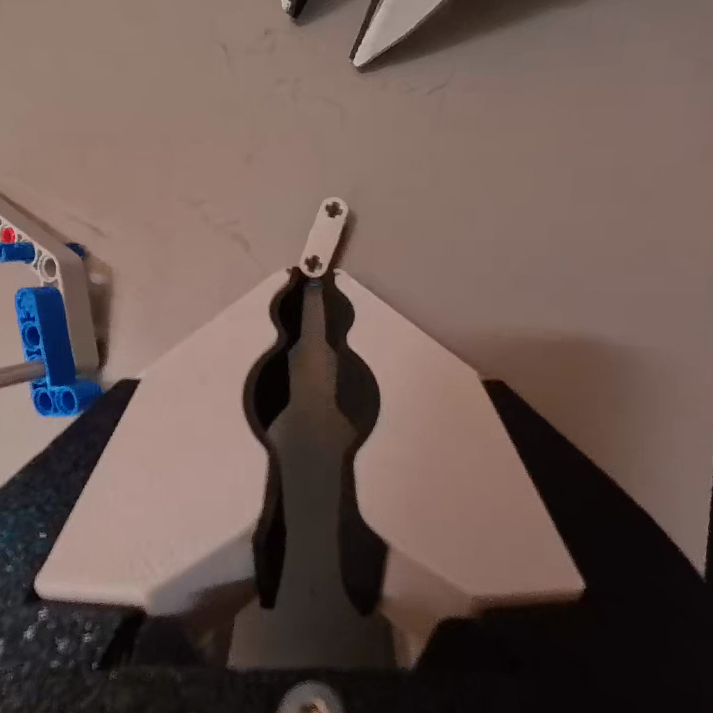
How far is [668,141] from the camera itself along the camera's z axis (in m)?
0.169

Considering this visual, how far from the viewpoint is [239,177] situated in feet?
0.511

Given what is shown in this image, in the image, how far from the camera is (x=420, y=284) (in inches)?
6.11

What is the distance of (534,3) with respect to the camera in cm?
17.3

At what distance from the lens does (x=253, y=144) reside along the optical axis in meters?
0.158

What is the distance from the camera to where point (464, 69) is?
167mm

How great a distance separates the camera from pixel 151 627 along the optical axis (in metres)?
0.061
